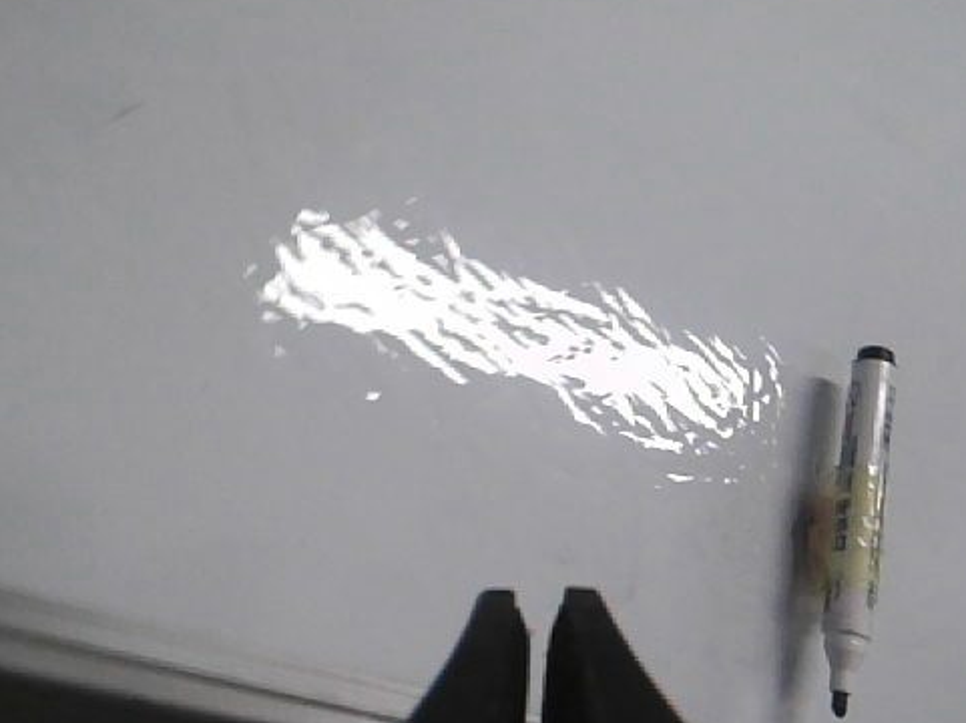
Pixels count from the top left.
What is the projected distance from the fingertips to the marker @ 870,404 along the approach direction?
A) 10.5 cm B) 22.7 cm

B)

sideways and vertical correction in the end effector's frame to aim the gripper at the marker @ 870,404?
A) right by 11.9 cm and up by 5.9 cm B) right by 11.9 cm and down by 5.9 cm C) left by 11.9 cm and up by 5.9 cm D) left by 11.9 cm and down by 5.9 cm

B)

